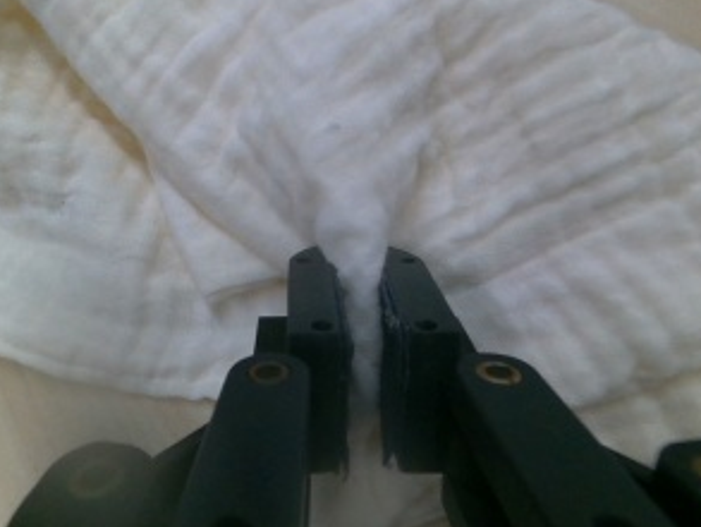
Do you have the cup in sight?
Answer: Nope.
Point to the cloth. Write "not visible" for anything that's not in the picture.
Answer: (520, 152)
